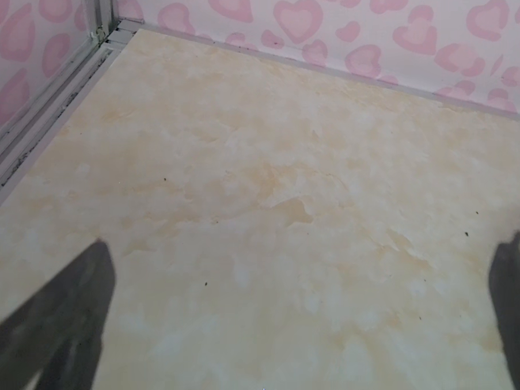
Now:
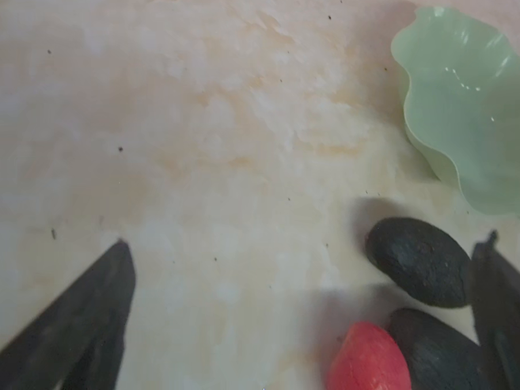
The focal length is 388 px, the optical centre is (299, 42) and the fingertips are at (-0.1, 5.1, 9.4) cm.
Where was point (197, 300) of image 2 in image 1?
out of view
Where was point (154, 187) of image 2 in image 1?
out of view
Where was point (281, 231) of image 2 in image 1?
out of view
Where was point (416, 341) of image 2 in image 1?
out of view
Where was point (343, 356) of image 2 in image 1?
out of view
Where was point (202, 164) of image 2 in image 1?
out of view
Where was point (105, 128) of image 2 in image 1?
[248, 374]
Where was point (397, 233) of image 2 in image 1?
out of view
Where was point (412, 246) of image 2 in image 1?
out of view
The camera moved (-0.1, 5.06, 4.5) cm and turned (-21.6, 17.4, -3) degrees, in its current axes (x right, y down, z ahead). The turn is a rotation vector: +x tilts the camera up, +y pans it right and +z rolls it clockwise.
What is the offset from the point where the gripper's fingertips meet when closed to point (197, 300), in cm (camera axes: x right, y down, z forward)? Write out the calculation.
In image 1: out of view, so can't triangulate
Depth by eye: about 25.5 cm
Right of the camera: about -6.7 cm
Down from the camera: about 15.9 cm
Offset = (right, down, depth) - fingertips = (-6.7, 15.9, 25.5) - (-0.1, 5.1, 9.4) = (-6.6, 10.8, 16.1) cm
Between the fingers? no
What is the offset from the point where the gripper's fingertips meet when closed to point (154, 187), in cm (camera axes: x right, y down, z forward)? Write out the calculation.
In image 1: out of view, so can't triangulate
Depth by eye: about 27.8 cm
Right of the camera: about -10.4 cm
Down from the camera: about 9.7 cm
Offset = (right, down, depth) - fingertips = (-10.4, 9.7, 27.8) - (-0.1, 5.1, 9.4) = (-10.3, 4.6, 18.4) cm
Between the fingers? no
